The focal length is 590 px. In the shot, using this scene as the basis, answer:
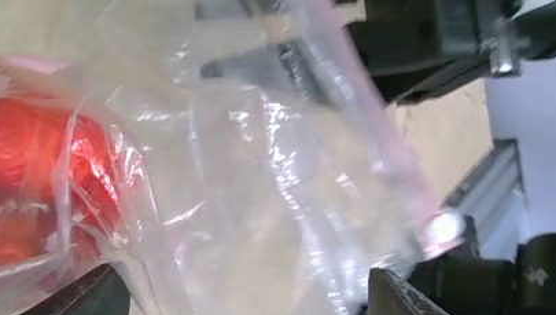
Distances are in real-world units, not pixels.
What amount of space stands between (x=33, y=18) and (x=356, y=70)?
13.7 cm

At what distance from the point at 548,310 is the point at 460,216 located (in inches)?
6.54

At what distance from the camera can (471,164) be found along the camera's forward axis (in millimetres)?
649

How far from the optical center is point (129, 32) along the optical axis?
0.268 metres

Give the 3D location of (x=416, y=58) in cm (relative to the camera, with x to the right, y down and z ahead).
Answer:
(4.5, -3.2, 19.6)

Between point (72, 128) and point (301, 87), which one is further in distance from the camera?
point (301, 87)

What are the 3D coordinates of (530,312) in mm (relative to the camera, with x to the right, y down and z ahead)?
(193, 119, 448)

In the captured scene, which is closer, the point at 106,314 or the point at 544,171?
the point at 106,314

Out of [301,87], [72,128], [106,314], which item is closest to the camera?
[106,314]

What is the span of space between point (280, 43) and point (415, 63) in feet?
0.193

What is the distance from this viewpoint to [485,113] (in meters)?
0.695

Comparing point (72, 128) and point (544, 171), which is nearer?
point (72, 128)

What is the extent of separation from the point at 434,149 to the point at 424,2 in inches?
15.78

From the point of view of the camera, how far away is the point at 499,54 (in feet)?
0.621

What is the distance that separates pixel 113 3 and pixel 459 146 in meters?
0.446

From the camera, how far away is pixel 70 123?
18.2cm

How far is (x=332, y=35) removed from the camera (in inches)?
8.73

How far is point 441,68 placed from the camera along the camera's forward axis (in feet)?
0.653

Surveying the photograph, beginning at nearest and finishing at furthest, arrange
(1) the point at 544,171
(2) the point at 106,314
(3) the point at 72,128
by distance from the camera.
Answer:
(2) the point at 106,314 → (3) the point at 72,128 → (1) the point at 544,171

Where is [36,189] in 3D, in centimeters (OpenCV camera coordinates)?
(-7.3, 1.0, 17.8)

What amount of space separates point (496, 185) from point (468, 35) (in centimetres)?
55.2

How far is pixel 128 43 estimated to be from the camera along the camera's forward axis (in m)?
0.267

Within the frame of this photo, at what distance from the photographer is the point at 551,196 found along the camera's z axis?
2.476 ft
